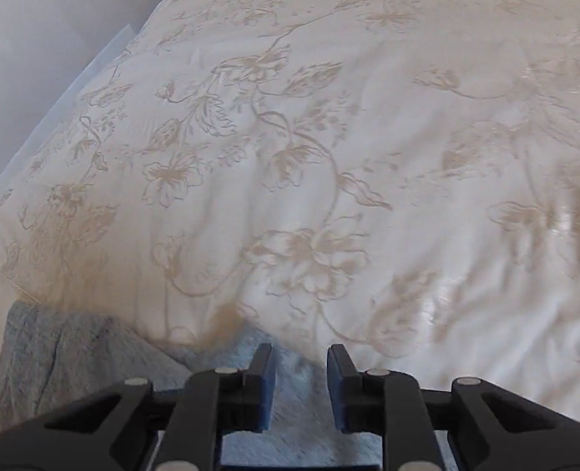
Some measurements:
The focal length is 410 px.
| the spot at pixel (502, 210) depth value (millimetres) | 252 |
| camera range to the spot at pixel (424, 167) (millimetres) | 295 |
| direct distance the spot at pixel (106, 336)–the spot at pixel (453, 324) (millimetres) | 258 |
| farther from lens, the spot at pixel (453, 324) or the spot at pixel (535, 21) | spot at pixel (535, 21) |
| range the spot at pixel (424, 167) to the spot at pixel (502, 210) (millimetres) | 69 |
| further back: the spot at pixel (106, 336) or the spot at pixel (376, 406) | spot at pixel (106, 336) |
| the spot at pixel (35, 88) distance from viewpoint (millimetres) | 1221 |
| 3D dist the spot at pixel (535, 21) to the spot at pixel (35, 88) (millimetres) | 1509 |
